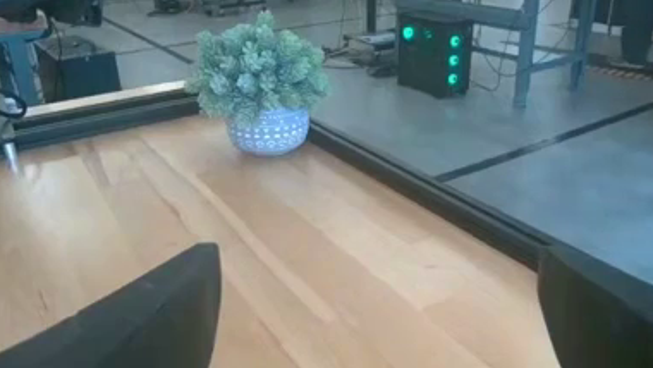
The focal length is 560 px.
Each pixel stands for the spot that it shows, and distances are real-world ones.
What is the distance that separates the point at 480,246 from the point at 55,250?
1.152ft

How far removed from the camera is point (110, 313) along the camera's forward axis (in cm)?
7.4

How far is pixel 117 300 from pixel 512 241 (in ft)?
1.308

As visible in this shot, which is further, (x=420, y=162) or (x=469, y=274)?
(x=420, y=162)

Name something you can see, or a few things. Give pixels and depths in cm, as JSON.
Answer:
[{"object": "plant", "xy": [258, 81], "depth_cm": 57.0}]

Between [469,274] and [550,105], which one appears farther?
[550,105]

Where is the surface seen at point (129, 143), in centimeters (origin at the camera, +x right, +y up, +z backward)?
(-24.0, 4.9, -68.6)

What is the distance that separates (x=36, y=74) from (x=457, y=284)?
7.722 ft

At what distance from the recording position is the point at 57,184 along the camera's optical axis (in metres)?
0.587

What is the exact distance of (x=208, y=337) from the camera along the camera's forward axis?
9.7 cm

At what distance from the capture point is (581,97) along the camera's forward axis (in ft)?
11.588

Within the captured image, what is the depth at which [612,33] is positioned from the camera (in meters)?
4.214

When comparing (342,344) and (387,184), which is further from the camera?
(387,184)

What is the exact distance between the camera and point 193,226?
0.497 m

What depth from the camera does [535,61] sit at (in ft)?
11.878

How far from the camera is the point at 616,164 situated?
104.44 inches

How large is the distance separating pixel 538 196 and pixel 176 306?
2.489 meters

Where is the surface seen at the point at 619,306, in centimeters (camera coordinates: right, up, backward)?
(4.4, -1.8, -8.2)
